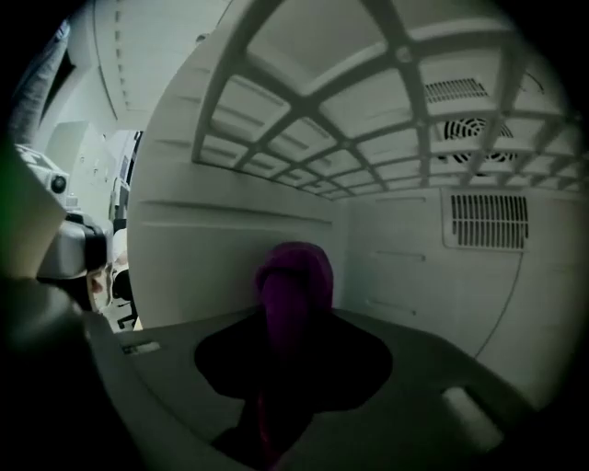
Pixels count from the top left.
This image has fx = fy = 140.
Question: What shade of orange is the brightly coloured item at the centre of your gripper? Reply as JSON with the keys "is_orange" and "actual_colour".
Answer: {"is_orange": false, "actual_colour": "purple"}

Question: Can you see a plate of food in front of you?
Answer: No, there's no plate of food in view.

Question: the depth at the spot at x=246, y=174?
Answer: 3.8 in

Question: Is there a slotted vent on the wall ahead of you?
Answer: Yes, on the right.

